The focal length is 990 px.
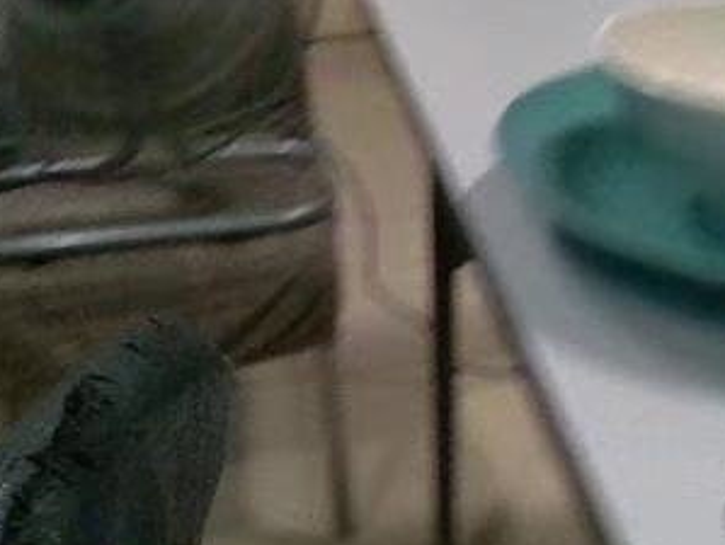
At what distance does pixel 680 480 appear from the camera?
0.254 m

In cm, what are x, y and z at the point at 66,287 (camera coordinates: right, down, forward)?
(-27.2, 1.5, 95.3)

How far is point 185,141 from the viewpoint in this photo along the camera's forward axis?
992 mm

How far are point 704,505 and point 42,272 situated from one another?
2.671 ft

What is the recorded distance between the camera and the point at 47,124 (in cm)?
101.0

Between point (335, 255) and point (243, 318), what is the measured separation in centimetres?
11.0

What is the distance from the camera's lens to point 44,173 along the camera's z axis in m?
1.125

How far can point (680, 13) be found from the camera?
377 millimetres

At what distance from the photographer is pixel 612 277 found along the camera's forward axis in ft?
1.113

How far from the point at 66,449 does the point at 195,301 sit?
0.867m

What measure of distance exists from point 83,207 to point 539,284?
775 millimetres

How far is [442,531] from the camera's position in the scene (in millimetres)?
945

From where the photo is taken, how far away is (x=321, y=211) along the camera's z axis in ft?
3.174

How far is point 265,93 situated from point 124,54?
0.131 meters

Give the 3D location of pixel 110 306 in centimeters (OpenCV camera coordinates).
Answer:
(-23.3, 3.3, 95.5)

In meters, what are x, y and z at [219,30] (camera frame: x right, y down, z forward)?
(-0.125, -0.214, 0.900)

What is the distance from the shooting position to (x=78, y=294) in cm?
95.4
